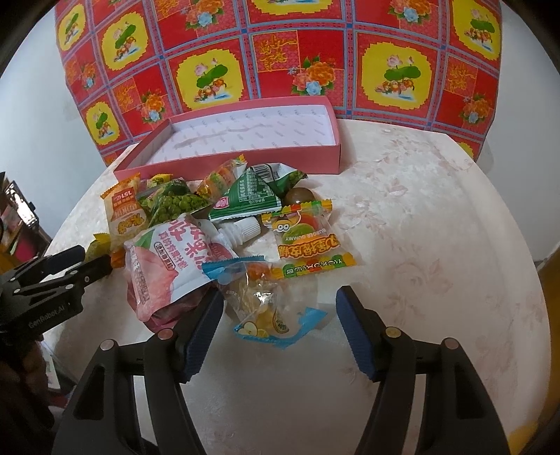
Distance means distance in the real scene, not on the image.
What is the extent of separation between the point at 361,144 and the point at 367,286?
18.7 cm

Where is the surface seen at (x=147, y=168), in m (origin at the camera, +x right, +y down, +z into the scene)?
(-0.153, -0.075, 0.203)

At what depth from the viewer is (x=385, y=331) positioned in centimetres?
7.1

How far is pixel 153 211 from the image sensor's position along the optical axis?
6.05 inches

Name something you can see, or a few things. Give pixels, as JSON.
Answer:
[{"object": "clear bag", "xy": [270, 305]}]

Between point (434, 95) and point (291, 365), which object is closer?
point (291, 365)

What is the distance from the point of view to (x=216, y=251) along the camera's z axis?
5.11 inches

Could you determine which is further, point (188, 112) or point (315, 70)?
point (188, 112)

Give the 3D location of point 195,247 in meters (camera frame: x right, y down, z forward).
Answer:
(-0.052, 0.008, 0.122)

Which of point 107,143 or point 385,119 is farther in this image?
point 107,143

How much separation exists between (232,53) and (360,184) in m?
0.272

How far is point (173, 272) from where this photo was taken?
0.110m

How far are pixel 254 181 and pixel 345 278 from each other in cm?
9.0

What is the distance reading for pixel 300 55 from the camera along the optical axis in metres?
0.229

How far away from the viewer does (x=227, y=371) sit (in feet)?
0.325

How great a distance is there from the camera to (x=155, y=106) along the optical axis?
299 mm

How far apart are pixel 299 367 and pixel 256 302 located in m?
0.044

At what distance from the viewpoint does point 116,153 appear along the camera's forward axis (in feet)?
1.244
